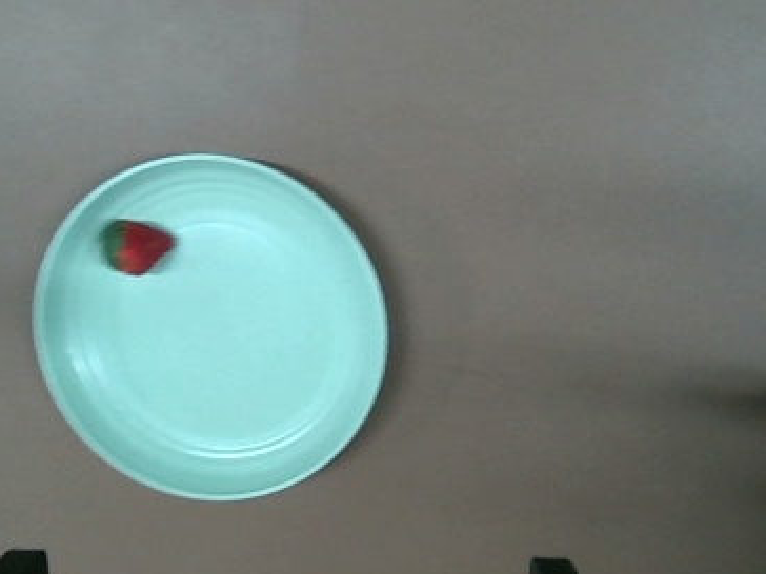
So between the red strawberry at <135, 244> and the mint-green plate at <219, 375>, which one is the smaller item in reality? the red strawberry
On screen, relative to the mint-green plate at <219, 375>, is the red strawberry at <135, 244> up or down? up
